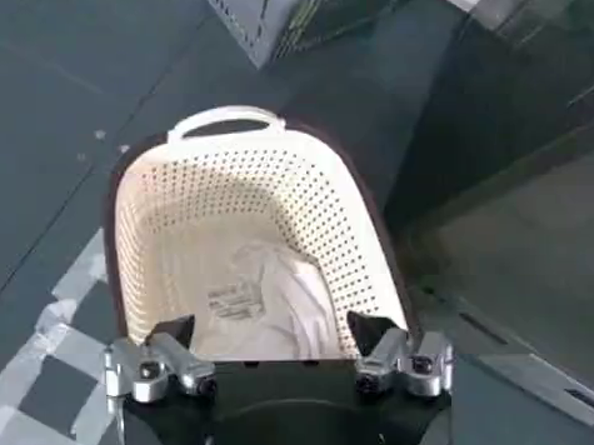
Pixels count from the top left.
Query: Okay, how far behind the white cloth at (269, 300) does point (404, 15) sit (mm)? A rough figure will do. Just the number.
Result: 452
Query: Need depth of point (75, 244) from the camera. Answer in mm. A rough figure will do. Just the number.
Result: 621
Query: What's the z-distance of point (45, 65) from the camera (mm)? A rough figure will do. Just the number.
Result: 713
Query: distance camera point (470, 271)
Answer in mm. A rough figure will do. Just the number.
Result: 568
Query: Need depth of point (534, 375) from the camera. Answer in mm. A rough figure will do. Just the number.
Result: 687
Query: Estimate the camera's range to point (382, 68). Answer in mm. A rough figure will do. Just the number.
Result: 988
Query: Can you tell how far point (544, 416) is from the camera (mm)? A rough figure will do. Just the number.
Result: 786
